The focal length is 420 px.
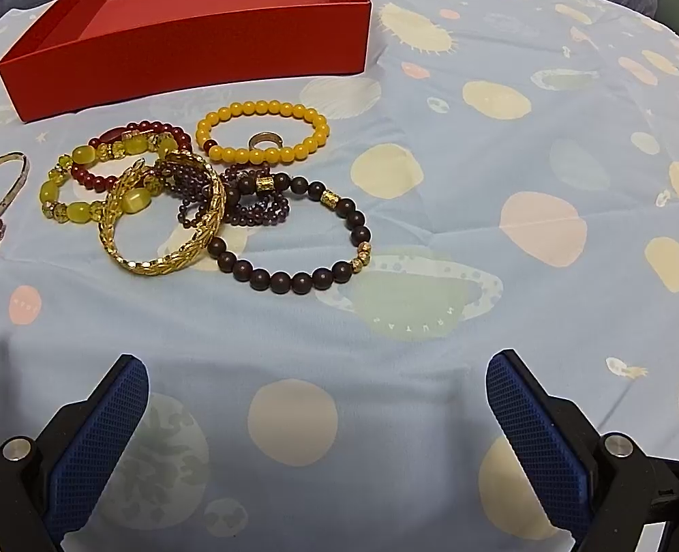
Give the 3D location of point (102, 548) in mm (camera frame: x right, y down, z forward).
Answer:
(-77, 94, 103)

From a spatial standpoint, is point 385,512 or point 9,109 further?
point 9,109

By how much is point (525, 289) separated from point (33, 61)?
30.1 centimetres

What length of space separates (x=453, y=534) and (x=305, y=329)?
9.0 cm

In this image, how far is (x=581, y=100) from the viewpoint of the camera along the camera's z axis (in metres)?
0.250

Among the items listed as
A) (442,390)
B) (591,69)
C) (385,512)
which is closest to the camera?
(385,512)

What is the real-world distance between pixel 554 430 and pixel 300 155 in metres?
0.164

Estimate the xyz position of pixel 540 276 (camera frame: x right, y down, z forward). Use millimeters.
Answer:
(87, 2, 169)

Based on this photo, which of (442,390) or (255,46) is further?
(255,46)

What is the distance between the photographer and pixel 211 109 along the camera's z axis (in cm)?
22.2

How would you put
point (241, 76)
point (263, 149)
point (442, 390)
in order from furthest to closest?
point (241, 76) → point (263, 149) → point (442, 390)

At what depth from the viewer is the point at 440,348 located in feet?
0.494

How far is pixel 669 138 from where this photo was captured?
238mm

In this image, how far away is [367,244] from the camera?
0.170 meters

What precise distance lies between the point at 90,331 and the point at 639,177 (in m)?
0.305

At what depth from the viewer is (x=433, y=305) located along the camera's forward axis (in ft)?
0.526

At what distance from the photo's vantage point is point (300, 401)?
139 millimetres

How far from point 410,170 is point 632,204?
13.4cm

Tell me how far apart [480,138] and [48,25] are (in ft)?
1.086

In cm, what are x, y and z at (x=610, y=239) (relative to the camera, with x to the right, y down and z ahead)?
(13.8, -1.6, 18.2)

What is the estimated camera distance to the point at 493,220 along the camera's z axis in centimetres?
18.5

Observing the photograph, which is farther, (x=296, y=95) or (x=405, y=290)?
(x=296, y=95)

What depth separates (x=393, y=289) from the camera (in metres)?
0.164
